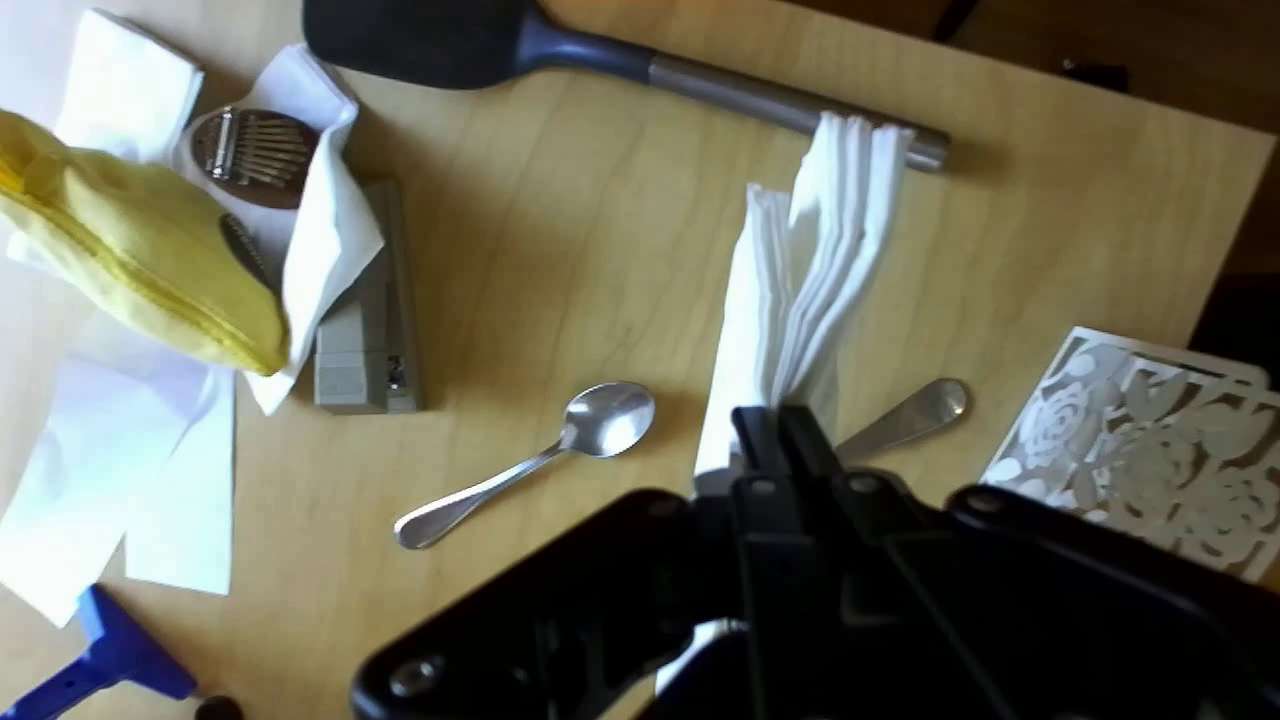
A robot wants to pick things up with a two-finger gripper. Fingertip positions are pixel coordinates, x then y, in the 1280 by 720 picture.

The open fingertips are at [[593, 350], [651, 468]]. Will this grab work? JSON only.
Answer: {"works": true}

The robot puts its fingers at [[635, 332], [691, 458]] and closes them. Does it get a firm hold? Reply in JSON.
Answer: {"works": false, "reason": "slips"}

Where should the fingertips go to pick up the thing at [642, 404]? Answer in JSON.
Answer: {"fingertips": [[557, 365], [621, 487]]}

